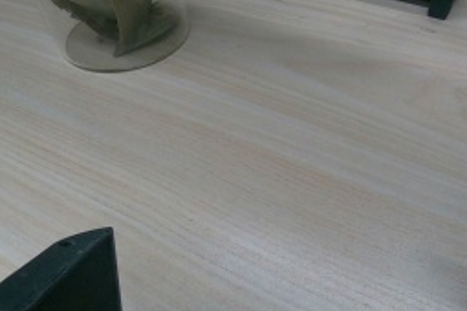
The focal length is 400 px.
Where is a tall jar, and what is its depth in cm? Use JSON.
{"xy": [116, 32], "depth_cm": 17.9}
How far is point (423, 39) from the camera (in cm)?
19.3
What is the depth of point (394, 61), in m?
0.184
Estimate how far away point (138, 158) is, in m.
0.152
